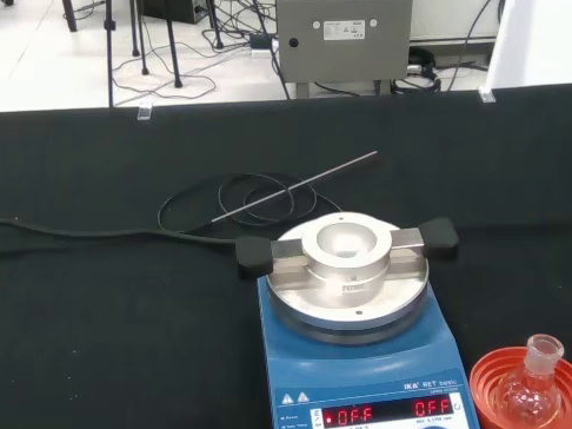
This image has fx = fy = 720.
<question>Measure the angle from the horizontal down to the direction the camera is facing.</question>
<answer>around 36°</answer>
